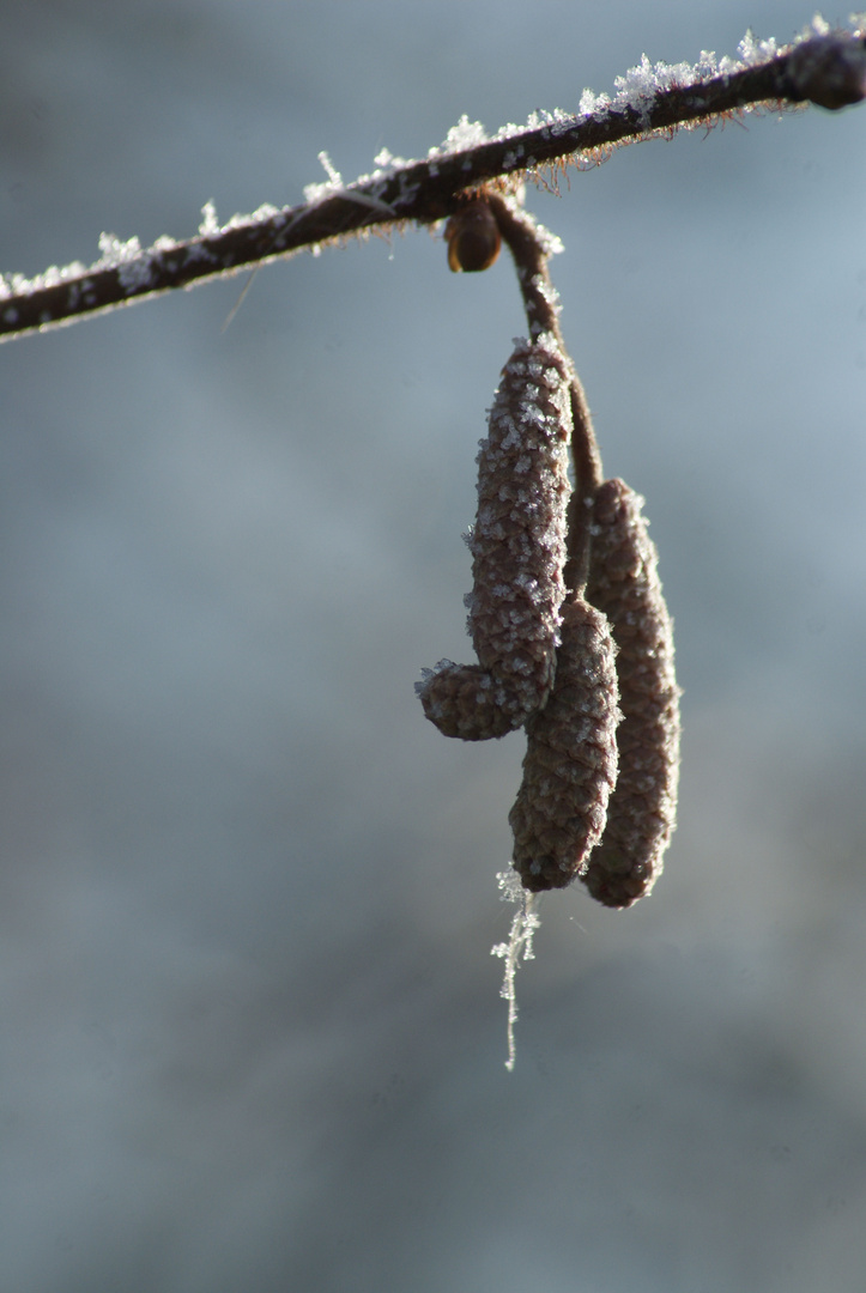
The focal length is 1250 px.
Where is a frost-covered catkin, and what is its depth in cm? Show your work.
Position in the image: (640, 700)
Edge pixels: (624, 484), (640, 894)
Size in pixels = sqrt((640 - 624)^2 + (894 - 484)^2) = 410 px
True size: about 2.3 cm
Depth = focal length * true size / size in pixels = 1250 * 2.3 / 410 = 7.0 cm
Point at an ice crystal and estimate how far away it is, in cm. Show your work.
Position in the image: (514, 947)
Edge pixels: (509, 1070), (516, 876)
Size in pixels = sqrt((516 - 509)^2 + (1070 - 876)^2) = 194 px
True size: about 1.1 cm
Depth = focal length * true size / size in pixels = 1250 * 1.1 / 194 = 7.1 cm
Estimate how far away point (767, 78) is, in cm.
5.3
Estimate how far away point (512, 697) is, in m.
0.057
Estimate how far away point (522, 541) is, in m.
0.059
